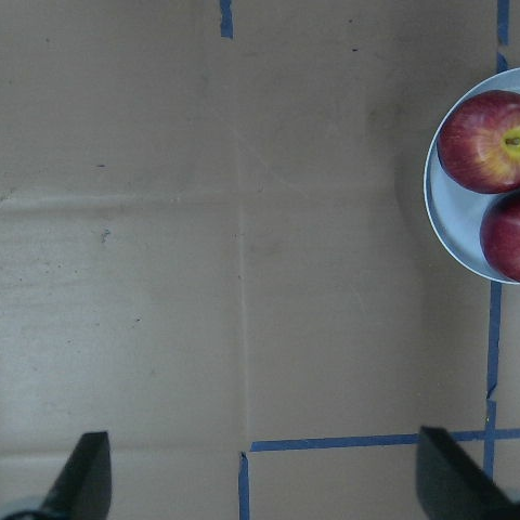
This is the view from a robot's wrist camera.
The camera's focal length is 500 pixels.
In this image, how far are the gripper's fingertips from the apple at column 496, row 138? -> about 32 cm
